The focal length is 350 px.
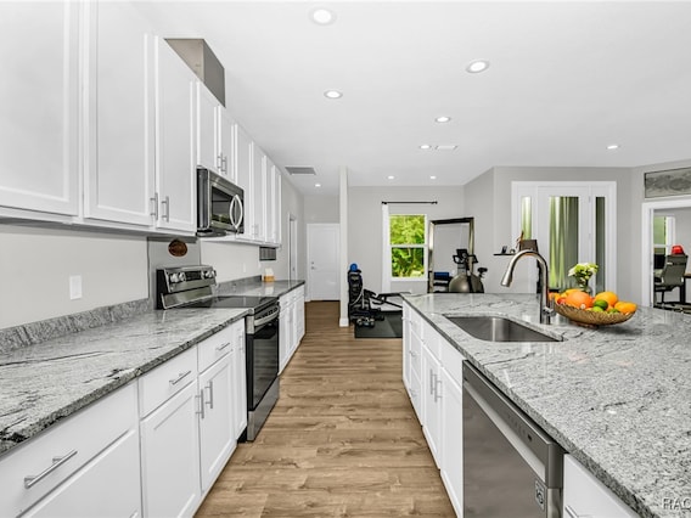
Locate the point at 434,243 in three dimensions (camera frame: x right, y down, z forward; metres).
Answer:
(1.89, -0.32, 7.28)

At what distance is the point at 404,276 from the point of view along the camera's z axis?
767 cm

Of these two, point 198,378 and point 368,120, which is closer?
point 198,378

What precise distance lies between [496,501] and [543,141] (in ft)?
14.4

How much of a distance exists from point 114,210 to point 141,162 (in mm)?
324

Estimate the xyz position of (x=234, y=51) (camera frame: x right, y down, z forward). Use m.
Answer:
(-0.74, -1.40, 2.40)

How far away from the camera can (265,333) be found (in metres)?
2.60

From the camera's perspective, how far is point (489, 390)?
108cm

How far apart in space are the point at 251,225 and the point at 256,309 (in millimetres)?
1246

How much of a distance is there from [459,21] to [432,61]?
17.4 inches

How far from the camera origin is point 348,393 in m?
3.11

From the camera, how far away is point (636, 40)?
218cm

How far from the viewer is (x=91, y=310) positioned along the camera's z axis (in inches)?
70.4

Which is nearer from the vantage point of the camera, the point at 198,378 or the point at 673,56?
the point at 198,378

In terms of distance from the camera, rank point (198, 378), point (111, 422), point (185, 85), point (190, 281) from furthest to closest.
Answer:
point (190, 281), point (185, 85), point (198, 378), point (111, 422)

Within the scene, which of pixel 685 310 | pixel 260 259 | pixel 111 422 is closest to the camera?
pixel 111 422

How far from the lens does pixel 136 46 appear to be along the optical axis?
5.38 ft

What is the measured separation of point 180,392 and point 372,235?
21.0 feet

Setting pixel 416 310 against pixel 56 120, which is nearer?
pixel 56 120

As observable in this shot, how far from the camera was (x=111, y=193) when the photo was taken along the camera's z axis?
57.7 inches

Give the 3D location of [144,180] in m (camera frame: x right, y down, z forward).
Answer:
(-0.95, -0.37, 1.71)

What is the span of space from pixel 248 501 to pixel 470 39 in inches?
117

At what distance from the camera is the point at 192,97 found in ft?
7.15
